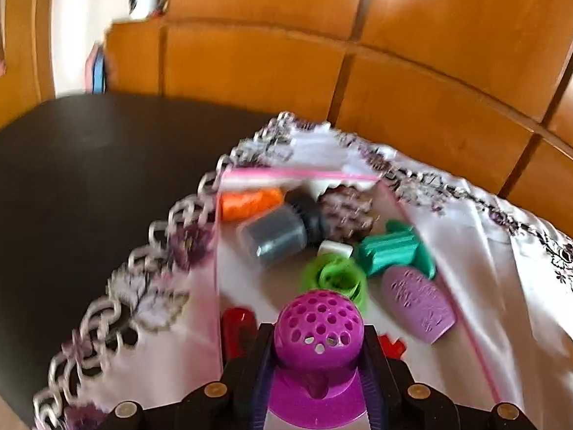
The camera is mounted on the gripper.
Input: Jaw opening for the magenta perforated dome toy? No need to be exact. Tell me briefly.
Output: Close to 0.03m.
Input: Checking: how far is the magenta perforated dome toy from my camera right now? No need to be exact. Tell me briefly.
Output: Somewhere near 0.10m.
